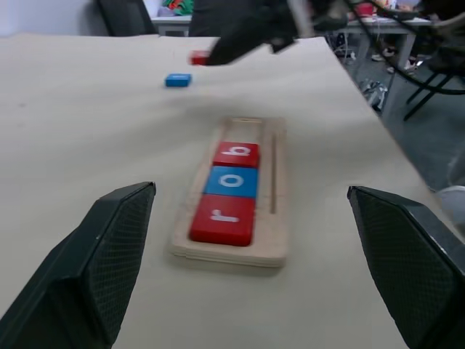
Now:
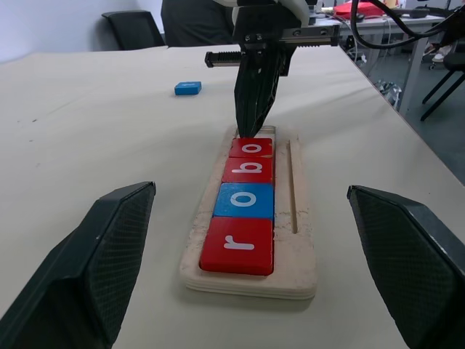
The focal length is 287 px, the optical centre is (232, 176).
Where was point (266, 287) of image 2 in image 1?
[244, 256]
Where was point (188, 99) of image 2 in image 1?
[178, 91]
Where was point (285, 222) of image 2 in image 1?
[265, 204]
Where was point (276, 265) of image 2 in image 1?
[254, 238]
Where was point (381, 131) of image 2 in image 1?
[357, 128]
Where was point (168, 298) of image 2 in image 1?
[160, 265]
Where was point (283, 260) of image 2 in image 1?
[261, 235]
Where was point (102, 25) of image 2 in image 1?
[91, 7]
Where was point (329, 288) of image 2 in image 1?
[299, 259]
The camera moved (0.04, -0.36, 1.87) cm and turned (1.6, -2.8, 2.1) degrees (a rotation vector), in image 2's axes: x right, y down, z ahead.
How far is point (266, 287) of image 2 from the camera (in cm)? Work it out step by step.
Same point in image 1: (244, 256)
Lens distortion: small
Without the rotation = (244, 256) rotated by (-1.6, 2.8, -2.1) degrees = (261, 264)
Shift in y = 264 - 287 = -23 px
Pixels from centre = 264 - 176 = 88 px
Depth = (focal length * move down - pixels from centre * move ahead) / shift = (287 * (-0.36) - 88 * 1.87) / (-23) = (-103.32 - 164.56) / (-23) = -267.88 / (-23) = 11.6 cm
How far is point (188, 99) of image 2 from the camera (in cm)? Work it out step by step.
Same point in image 1: (178, 91)
Lens distortion: small
Without the rotation = (178, 91) rotated by (-1.6, 2.8, -2.1) degrees = (190, 102)
Shift in y = 102 - 99 = 3 px, too small to triangulate
Depth by eye ~ 35.6 cm
